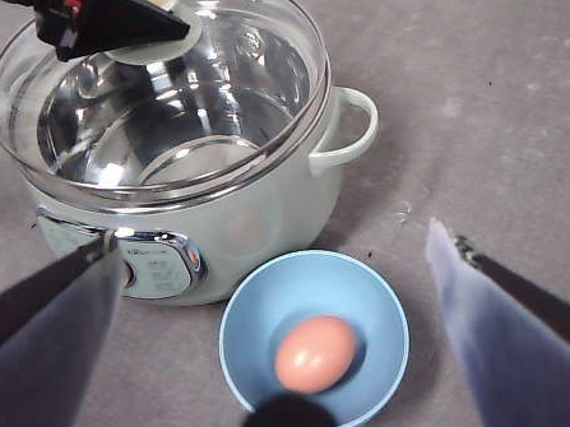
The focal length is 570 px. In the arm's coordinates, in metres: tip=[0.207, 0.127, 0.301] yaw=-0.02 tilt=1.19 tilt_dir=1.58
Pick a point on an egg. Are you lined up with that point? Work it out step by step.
Egg: pixel (315, 352)
Going straight down, the gripper lands: below the image
Error right in the image ≈ 0.009 m
Error up in the image ≈ 0.098 m
Image right, in the arm's axes = (cos(yaw), sin(yaw)) = (cos(-0.02), sin(-0.02)) = (1.000, -0.020)
Image up, in the arm's axes = (-sin(yaw), cos(yaw)) = (0.020, 1.000)
Move = error right · image right + error up · image up = 0.009 · (1.000, -0.020) + 0.098 · (0.020, 1.000) = (0.011, 0.098) m
New position = tip + move = (0.207, 0.127) + (0.011, 0.098) = (0.218, 0.225) m
Distance to move = √(0.011² + 0.098²) = 0.099 m
Lined up (within 0.02 m)? 0.099 ≥ 0.02, so no
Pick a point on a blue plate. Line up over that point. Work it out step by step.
Blue plate: pixel (246, 337)
Going straight down, the gripper lands: below the image
Error right in the image ≈ -0.038 m
Error up in the image ≈ 0.114 m
Image right, in the arm's axes = (cos(yaw), sin(yaw)) = (cos(-0.02), sin(-0.02)) = (1.000, -0.020)
Image up, in the arm's axes = (-sin(yaw), cos(yaw)) = (0.020, 1.000)
Move = error right · image right + error up · image up = -0.038 · (1.000, -0.020) + 0.114 · (0.020, 1.000) = (-0.036, 0.115) m
New position = tip + move = (0.207, 0.127) + (-0.036, 0.115) = (0.171, 0.242) m
Distance to move = √((-0.036)² + 0.115²) = 0.121 m
Lined up before the move (within 0.02 m)? 0.121 ≥ 0.02, so no
